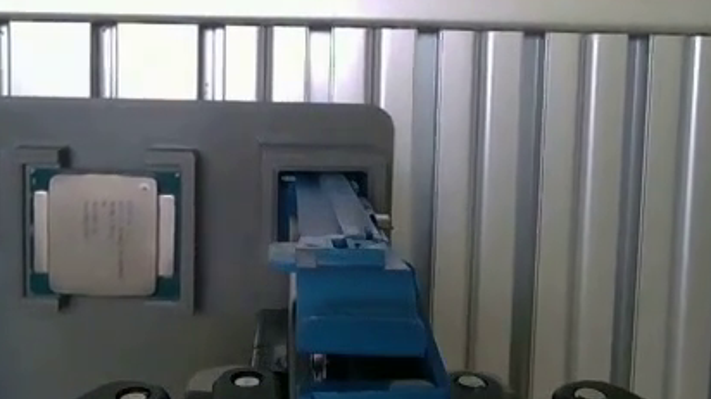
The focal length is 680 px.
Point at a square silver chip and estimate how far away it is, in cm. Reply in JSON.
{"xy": [102, 216], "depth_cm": 23.2}
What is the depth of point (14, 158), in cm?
23.7
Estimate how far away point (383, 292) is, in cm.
11.4
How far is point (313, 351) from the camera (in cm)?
10.1
